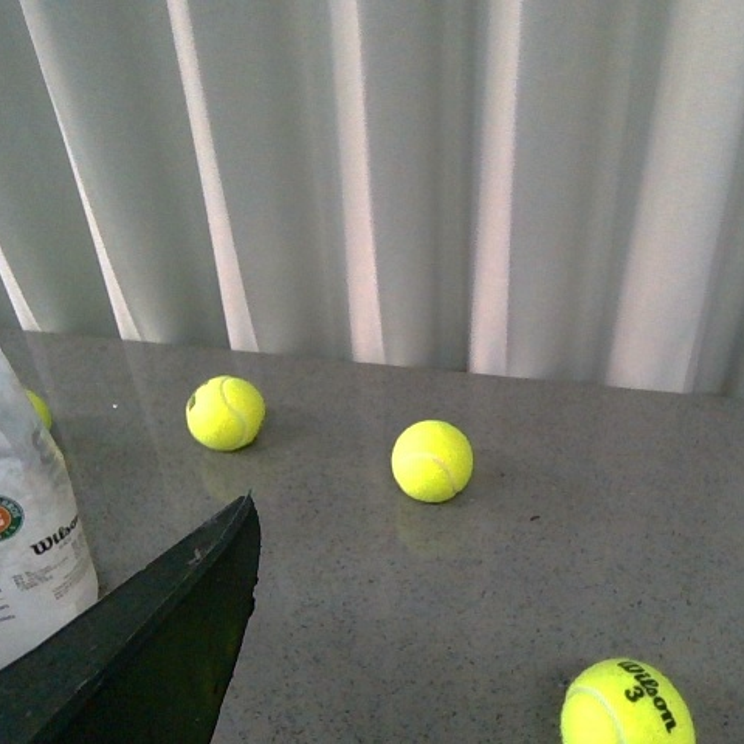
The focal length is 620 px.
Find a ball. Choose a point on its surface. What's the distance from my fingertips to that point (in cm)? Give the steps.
Where the fingertips would meet: at (504, 518), depth ≈ 10.0 cm
Ball: at (626, 704), depth ≈ 29.5 cm
Ahead = object depth - fingertip depth = 29.5 - 10.0 = 19.5 cm
Right of the fingertips ≈ 7.4 cm
Down from the fingertips ≈ 13.4 cm
Straight-line distance = √(ahead² + right² + down²) = √(19.5² + 7.4² + 13.4²) = 24.8 cm
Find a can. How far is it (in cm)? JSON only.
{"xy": [14, 521], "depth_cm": 31.2}
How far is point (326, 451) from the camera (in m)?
0.578
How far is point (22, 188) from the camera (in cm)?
67.3
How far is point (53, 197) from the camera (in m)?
0.679
